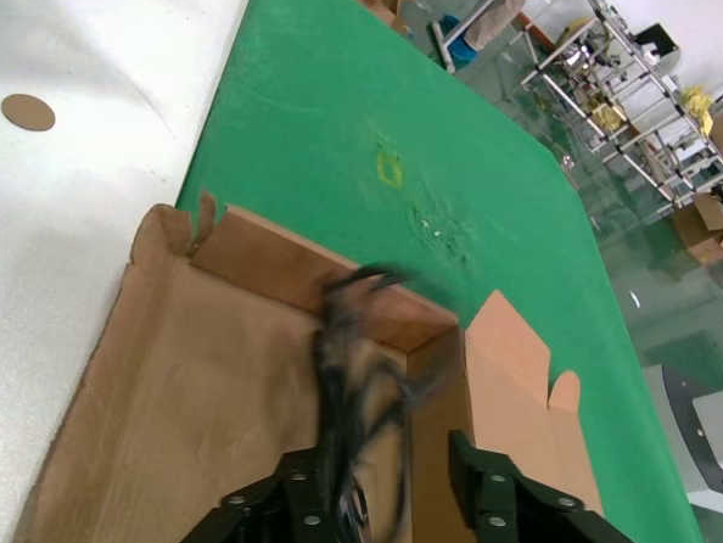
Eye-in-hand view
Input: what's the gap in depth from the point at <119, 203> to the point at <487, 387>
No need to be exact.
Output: 0.05m
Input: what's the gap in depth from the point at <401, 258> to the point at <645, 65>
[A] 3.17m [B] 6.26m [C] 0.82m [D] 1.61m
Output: A
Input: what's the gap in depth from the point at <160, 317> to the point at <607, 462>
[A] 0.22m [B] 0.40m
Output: A
